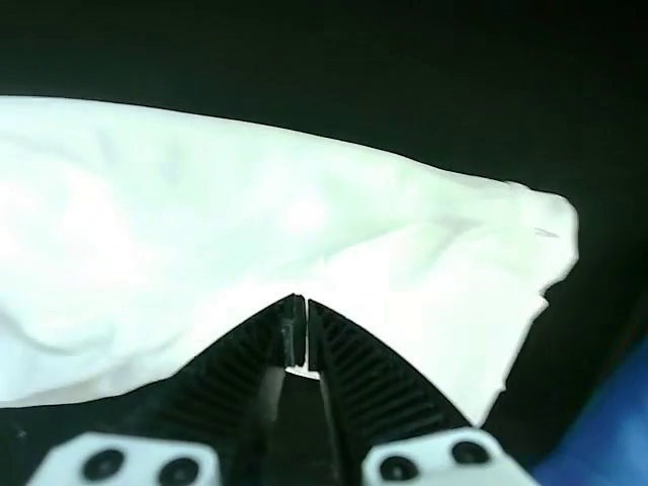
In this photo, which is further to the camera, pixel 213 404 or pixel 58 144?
pixel 58 144

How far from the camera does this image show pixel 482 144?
0.713 feet

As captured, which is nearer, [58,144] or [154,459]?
[154,459]

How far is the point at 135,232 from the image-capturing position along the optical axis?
21.2cm

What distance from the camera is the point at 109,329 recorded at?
216 mm

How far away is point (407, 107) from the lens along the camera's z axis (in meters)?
0.212

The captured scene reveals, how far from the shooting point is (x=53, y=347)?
213mm

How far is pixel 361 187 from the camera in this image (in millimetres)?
214

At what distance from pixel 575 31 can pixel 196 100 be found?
17.6cm

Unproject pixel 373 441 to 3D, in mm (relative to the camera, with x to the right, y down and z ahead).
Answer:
(10, 36, 81)

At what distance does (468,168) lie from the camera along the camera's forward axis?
8.57 inches

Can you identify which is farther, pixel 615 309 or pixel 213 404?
pixel 615 309

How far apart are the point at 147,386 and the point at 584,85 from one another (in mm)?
251

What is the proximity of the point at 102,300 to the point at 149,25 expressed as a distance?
0.409 feet

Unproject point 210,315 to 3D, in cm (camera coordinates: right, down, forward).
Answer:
(-5.1, 3.7, 21.5)

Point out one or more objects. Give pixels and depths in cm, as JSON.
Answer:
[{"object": "white shirt", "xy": [203, 243], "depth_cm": 21.5}, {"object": "blue shirt", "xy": [608, 446], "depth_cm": 17.3}]

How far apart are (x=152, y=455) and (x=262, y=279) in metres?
0.143

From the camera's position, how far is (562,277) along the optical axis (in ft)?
0.753
